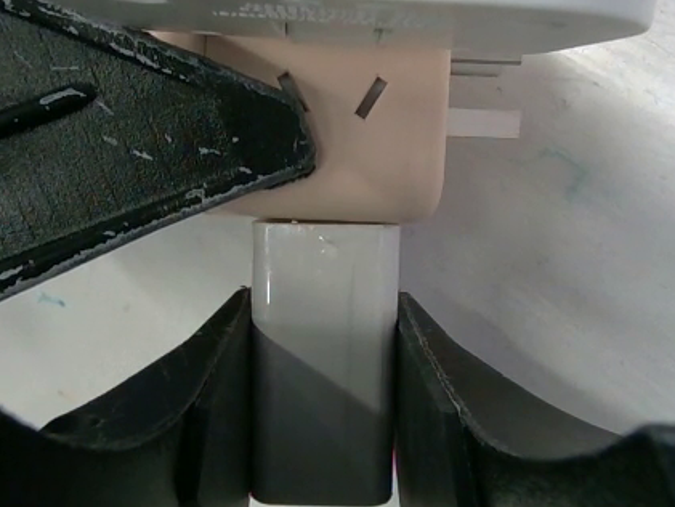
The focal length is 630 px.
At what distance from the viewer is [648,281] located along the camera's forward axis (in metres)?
0.144

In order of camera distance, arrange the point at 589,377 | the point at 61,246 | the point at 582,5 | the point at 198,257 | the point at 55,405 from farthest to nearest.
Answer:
the point at 55,405, the point at 198,257, the point at 589,377, the point at 61,246, the point at 582,5

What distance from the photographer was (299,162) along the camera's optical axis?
0.344 feet

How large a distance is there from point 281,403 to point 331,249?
0.031 m

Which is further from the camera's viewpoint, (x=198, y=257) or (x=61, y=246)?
(x=198, y=257)

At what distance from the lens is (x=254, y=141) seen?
0.103m

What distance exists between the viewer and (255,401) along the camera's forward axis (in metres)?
0.122

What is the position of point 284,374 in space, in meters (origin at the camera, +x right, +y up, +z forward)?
(-0.010, -0.023, 0.120)

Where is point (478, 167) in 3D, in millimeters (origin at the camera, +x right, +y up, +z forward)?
(36, 22, 162)

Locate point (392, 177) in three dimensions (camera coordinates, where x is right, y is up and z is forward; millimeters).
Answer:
(9, 13, 109)

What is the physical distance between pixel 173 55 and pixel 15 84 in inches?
0.94

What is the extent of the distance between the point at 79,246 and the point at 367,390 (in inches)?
2.29

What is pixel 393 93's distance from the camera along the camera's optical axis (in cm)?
10.7

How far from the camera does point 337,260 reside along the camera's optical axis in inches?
4.62

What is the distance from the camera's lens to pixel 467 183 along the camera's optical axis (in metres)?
0.164

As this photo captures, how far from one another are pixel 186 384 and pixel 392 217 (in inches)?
1.82

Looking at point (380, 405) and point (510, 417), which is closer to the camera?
point (510, 417)

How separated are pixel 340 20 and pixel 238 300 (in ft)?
0.227

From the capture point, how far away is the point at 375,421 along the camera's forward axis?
0.400 ft

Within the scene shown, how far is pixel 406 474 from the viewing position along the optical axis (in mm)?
111

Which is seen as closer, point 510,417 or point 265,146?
point 510,417

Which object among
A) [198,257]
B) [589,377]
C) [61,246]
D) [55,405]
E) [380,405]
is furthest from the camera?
[55,405]
